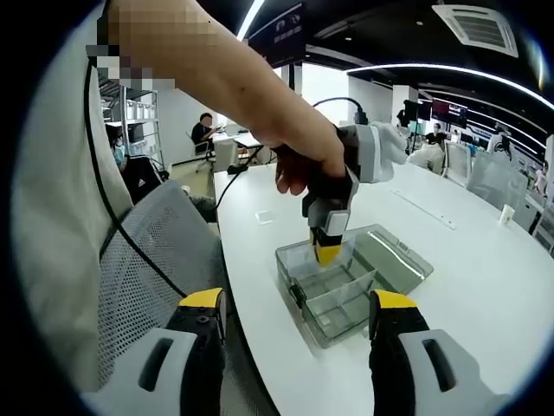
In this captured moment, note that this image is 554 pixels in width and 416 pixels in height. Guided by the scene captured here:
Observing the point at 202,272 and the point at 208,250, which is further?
the point at 208,250

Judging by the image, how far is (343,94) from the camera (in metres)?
4.359

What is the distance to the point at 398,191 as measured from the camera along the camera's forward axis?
0.601 m

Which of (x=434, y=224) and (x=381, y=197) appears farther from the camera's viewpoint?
(x=381, y=197)

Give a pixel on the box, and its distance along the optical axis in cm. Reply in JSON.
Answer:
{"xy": [346, 299], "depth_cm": 23.4}

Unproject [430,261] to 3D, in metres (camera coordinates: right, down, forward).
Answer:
(0.290, 0.106, 0.291)

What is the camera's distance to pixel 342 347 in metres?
0.176

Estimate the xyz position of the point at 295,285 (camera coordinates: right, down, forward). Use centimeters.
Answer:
(0.5, 9.7, 22.3)

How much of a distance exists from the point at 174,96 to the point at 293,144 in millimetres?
4714

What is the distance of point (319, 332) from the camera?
0.169 metres

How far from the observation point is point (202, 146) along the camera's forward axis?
3.186 metres

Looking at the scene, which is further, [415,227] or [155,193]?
[415,227]

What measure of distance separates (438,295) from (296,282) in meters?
0.256

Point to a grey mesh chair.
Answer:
(174,238)

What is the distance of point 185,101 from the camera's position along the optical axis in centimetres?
316.1

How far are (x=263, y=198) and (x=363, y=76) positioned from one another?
19.418 feet

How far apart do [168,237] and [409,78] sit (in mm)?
6262

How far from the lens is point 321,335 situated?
16.7 centimetres

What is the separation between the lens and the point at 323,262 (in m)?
0.236
